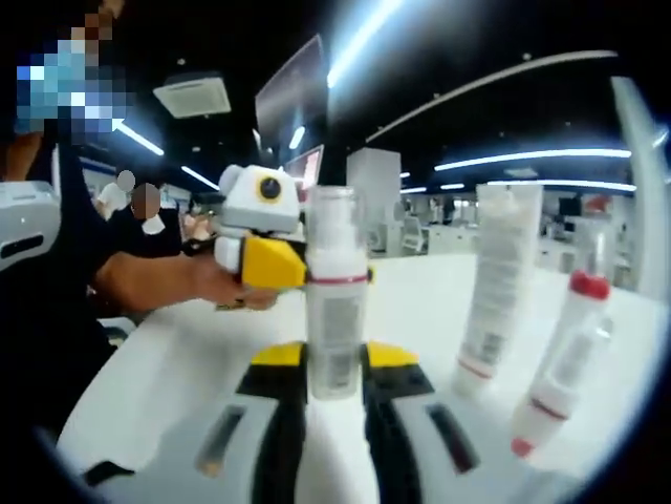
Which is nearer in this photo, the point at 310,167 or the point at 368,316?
the point at 368,316

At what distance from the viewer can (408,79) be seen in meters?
2.105

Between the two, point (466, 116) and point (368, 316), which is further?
point (466, 116)

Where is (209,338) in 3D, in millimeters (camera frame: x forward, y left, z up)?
(243, 168, -121)

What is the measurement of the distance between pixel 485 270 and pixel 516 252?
0.031m

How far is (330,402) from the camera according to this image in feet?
0.519

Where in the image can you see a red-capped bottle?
(561,357)

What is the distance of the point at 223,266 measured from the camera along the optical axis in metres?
0.139

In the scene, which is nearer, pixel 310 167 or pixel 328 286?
pixel 328 286

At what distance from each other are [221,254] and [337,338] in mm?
98

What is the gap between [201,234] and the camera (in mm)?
2295

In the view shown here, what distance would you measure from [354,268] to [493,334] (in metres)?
0.130

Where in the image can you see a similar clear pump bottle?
(336,305)

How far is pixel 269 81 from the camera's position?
32.65 inches

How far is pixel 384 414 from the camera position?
0.189 ft

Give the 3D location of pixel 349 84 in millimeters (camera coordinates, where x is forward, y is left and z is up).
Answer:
(2403, -206, 2242)

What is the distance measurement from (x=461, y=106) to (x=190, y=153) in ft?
18.825

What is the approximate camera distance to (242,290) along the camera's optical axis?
0.195m

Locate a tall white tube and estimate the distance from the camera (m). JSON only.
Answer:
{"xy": [493, 293], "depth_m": 0.131}

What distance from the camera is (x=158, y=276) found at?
210 mm

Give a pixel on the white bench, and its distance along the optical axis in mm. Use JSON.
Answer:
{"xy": [189, 357], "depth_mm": 193}
